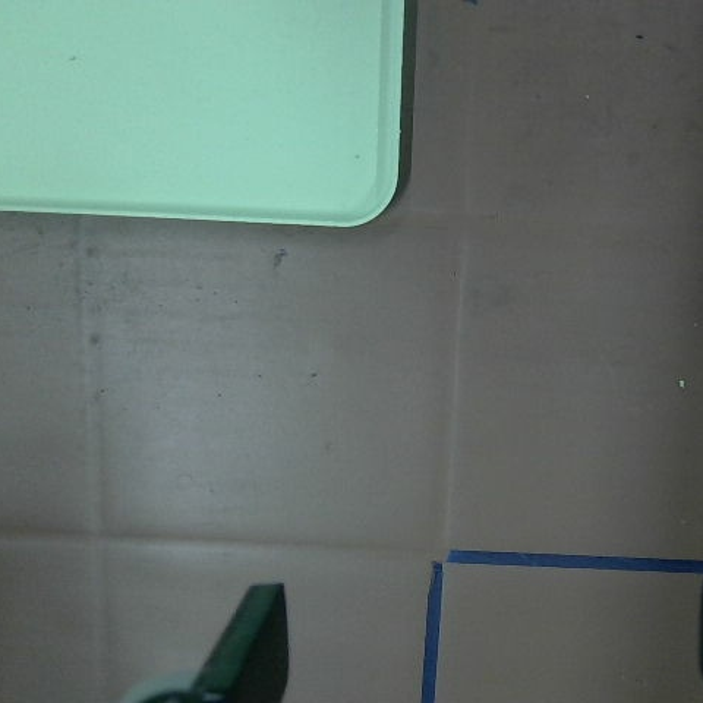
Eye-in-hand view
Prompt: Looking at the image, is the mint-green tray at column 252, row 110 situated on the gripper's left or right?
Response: left

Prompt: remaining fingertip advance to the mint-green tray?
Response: 0.289m

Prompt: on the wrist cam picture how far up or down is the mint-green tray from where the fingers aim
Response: 0.183m up

